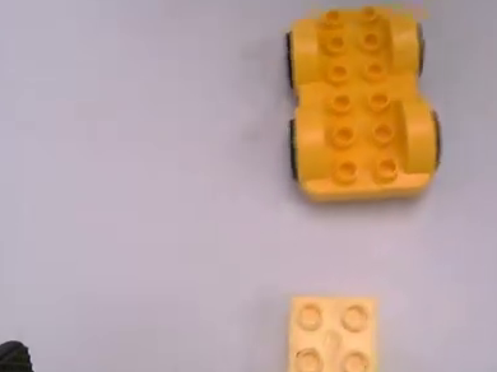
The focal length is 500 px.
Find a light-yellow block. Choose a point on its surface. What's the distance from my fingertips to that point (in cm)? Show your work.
Where the fingertips would meet: pixel (273, 367), depth: about 9.5 cm
Light-yellow block: pixel (333, 366), depth: about 17.3 cm
Ahead = object depth - fingertip depth = 17.3 - 9.5 = 7.8 cm
Right of the fingertips: about 2.1 cm
Down from the fingertips: about 2.8 cm
Straight-line distance = sqrt(ahead^2 + right^2 + down^2) = sqrt(7.8^2 + 2.1^2 + 2.8^2) = 8.5 cm
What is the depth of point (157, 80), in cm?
25.7
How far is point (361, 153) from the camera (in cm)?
20.4
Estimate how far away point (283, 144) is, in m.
0.23
